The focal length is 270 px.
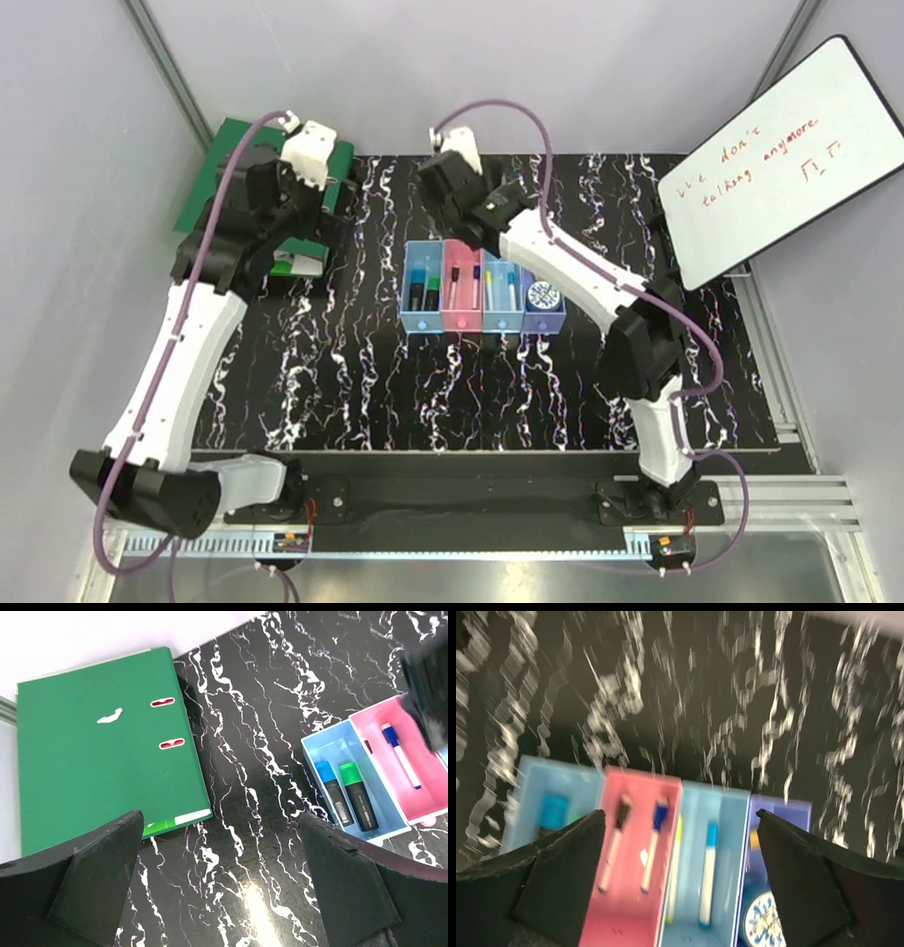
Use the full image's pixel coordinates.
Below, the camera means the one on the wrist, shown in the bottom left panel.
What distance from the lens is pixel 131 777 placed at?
42.1 centimetres

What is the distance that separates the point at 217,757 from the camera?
1.649ft

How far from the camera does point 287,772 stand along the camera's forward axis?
0.47 meters

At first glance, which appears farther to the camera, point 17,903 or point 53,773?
point 53,773

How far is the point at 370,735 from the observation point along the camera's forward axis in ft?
1.44

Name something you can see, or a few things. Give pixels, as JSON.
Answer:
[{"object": "large green ring binder", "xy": [98, 744]}]

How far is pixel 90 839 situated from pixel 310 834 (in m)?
0.10

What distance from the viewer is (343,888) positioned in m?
0.10

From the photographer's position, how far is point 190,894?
17.95 inches

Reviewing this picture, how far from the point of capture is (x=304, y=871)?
42.3 cm

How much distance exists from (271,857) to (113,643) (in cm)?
46.9

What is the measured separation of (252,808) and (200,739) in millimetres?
167

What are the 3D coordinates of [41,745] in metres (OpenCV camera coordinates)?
(-0.300, -0.059, 0.442)

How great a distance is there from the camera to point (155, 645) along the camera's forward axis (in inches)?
20.89

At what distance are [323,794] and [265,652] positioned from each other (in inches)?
11.83

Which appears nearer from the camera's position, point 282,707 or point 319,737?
point 319,737

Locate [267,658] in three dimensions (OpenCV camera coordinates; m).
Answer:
(0.083, -0.238, 0.526)

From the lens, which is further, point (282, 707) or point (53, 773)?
point (282, 707)
